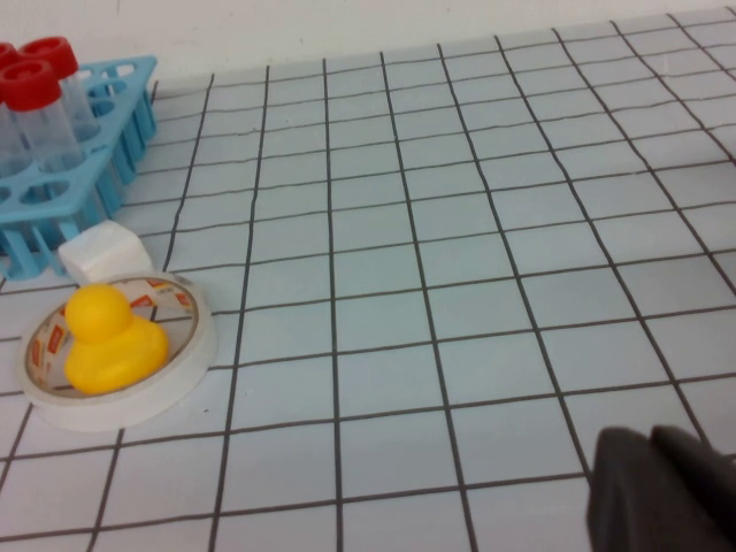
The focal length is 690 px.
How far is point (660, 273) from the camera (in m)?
0.356
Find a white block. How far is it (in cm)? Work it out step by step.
Pixel: (106, 252)
Opposite edges: (61, 259), (141, 244)
Apparent size = sqrt((141 - 61)**2 + (259 - 244)**2) = 81 px
Physical size ~ 4.1 cm
Depth = focal length * physical size / apparent size = 690 * 4.1 / 81 = 34.9 cm
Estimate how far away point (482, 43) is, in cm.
58.7
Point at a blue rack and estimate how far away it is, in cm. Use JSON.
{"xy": [47, 207], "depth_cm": 36.4}
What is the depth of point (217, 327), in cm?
35.6
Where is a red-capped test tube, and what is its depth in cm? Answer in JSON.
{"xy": [54, 51], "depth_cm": 38.5}
